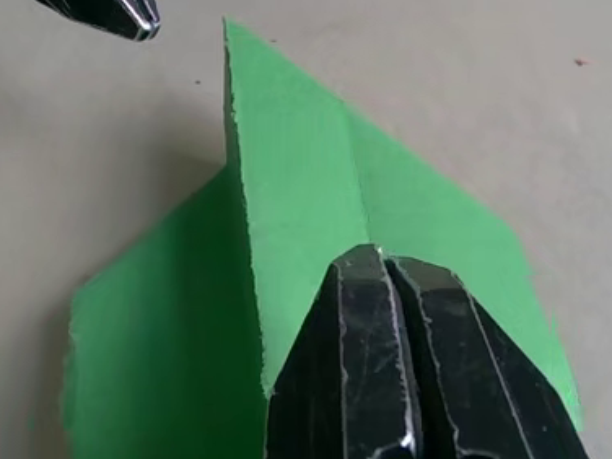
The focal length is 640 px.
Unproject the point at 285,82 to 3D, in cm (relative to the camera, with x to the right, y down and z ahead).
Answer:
(-0.5, -3.6, 15.6)

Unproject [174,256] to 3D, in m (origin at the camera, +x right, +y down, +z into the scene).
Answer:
(-0.032, 0.006, 0.159)

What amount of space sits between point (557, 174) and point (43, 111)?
14.9 cm

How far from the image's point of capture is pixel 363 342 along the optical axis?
68 mm

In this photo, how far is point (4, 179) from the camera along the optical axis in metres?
0.176

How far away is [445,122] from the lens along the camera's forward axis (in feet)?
0.598

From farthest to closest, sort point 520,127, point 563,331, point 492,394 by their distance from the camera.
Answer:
point 520,127 > point 563,331 > point 492,394

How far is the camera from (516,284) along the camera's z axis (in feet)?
0.499

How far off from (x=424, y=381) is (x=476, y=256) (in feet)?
0.314

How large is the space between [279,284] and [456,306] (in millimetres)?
51

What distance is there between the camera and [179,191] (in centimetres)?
17.3

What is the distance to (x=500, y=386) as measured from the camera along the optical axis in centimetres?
6.4

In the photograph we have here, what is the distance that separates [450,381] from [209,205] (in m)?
0.115

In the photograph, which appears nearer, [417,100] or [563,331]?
[563,331]

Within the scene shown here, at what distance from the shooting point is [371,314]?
0.235 feet

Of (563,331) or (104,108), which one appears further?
(104,108)

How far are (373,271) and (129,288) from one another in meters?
0.091

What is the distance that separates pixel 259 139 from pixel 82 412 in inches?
2.73

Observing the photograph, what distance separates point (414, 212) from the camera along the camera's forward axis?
0.162 m

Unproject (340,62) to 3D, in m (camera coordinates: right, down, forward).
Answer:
(0.011, -0.053, 0.198)

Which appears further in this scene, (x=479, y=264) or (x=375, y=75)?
(x=375, y=75)

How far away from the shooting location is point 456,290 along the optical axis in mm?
76

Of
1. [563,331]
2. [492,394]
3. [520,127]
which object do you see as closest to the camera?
[492,394]
